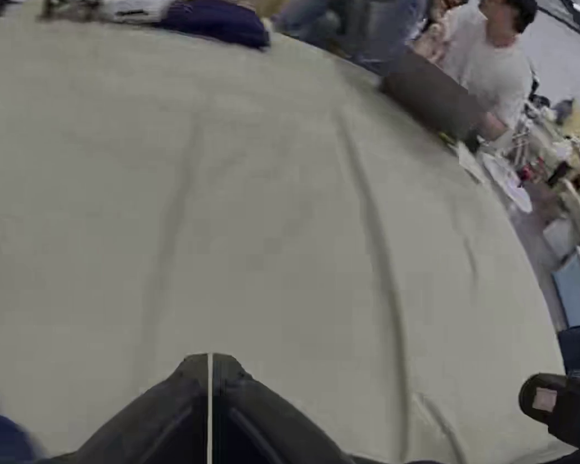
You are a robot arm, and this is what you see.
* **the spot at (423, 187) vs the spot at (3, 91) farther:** The spot at (423, 187).
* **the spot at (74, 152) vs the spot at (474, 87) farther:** The spot at (474, 87).
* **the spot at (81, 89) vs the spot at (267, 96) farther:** The spot at (267, 96).
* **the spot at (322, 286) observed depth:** 35 centimetres.
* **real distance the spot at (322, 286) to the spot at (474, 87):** 136 centimetres.
